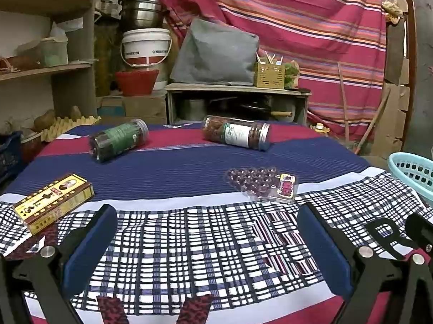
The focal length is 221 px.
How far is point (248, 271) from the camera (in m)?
0.179
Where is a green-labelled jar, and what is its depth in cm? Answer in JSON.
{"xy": [117, 139], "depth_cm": 41.0}
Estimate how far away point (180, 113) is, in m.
1.226
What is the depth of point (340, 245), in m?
0.066
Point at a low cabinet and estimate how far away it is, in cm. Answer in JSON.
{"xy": [236, 101], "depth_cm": 122.6}
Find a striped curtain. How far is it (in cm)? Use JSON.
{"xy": [278, 7], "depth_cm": 124.0}
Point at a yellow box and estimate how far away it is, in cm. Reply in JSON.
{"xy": [54, 202], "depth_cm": 23.4}
